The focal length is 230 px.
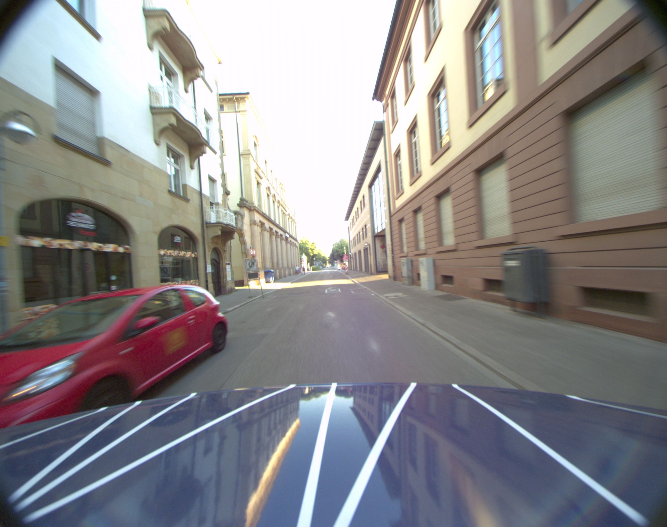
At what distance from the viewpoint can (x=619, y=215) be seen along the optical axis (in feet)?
12.7

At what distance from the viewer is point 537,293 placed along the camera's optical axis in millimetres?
4836

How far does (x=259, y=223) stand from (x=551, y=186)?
2150cm

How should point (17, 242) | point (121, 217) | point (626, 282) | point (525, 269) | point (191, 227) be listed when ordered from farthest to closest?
point (191, 227) > point (121, 217) > point (17, 242) > point (525, 269) > point (626, 282)

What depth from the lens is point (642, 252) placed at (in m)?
3.46

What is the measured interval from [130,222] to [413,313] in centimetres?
987

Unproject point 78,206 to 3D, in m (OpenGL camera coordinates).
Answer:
(-7.06, 1.63, -6.46)

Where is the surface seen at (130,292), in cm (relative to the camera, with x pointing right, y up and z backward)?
(-701, -90, -802)

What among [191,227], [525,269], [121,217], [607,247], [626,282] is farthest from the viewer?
[191,227]

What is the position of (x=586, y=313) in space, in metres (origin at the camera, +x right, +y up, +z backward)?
(4.67, -0.87, -4.34)

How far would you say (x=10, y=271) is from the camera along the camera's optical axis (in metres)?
4.91

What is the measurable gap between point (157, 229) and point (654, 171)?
1302 centimetres

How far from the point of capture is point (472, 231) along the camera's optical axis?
7.47m

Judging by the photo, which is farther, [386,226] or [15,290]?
[386,226]

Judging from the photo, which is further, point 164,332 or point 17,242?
point 17,242

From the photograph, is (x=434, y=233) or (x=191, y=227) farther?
(x=191, y=227)

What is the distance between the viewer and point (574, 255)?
4.39 meters

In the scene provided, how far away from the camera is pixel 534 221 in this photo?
518cm

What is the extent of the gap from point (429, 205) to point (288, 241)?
3151cm

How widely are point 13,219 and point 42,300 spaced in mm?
3676

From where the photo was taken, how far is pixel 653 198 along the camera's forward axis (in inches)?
136

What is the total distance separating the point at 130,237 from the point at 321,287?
11556mm

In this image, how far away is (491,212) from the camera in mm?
6842
